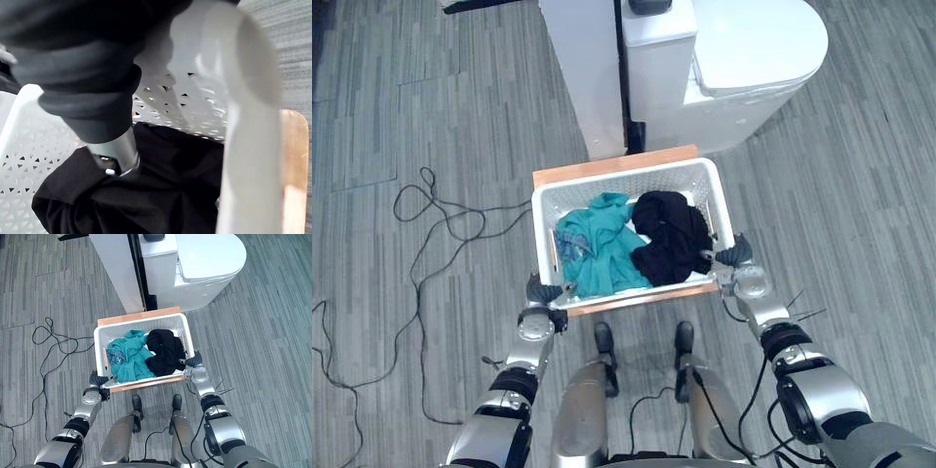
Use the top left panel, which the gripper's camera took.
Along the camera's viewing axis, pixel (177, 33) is 3 inches out.
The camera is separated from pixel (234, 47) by 3 inches.
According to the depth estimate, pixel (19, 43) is 3 inches from the camera.
